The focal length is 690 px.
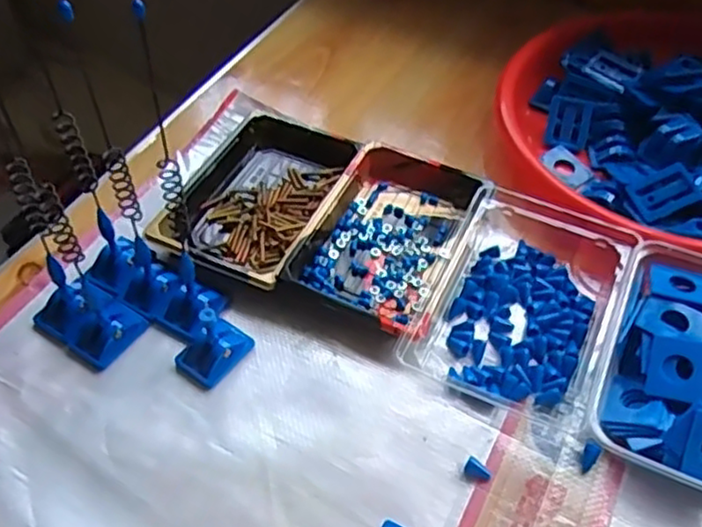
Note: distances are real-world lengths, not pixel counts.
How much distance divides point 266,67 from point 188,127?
0.105 meters

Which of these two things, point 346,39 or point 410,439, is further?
point 346,39

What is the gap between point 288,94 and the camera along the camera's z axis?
654mm

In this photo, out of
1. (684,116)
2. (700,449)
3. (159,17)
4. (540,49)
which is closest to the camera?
(700,449)

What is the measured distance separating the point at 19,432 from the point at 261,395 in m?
0.147

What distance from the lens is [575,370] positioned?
44.8 centimetres

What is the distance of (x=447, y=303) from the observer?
0.485 metres

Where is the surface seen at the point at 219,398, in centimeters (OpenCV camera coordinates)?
(-8.4, 8.6, 44.3)

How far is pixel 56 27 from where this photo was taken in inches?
47.77

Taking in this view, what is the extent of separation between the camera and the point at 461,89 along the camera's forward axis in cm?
65.8

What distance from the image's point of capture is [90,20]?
48.43 inches

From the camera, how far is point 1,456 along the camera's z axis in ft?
1.351

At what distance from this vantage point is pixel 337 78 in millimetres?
674

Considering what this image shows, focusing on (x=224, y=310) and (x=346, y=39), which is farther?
(x=346, y=39)

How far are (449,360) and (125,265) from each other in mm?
238

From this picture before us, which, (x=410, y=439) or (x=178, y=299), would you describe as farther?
(x=178, y=299)

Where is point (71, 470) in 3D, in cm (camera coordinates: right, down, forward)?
(-16.4, 12.1, 40.8)

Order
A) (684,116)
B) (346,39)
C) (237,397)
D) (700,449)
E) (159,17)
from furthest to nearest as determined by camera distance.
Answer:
1. (159,17)
2. (346,39)
3. (684,116)
4. (237,397)
5. (700,449)

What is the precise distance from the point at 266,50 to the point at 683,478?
1.739 feet

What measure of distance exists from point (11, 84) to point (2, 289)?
2.768 feet

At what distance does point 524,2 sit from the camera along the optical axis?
72.2 cm

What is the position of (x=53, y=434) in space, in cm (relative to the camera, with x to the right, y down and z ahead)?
(-18.1, 10.4, 42.2)

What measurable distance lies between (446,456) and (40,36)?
43.13 inches
